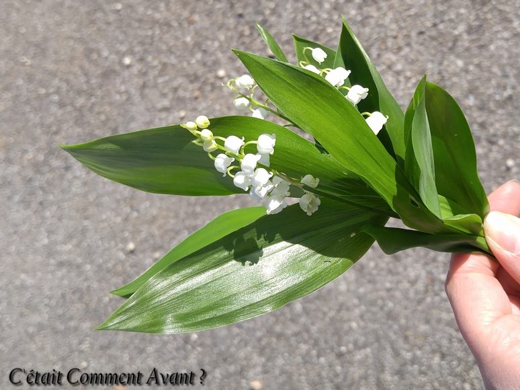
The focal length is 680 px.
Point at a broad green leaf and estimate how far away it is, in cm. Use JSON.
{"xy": [195, 166], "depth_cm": 29.9}
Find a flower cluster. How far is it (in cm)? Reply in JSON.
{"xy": [250, 167], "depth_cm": 26.9}
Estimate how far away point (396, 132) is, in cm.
32.9
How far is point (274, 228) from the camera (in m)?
0.315
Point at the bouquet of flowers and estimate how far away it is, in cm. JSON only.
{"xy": [296, 185], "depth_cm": 29.2}
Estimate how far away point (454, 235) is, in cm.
34.2
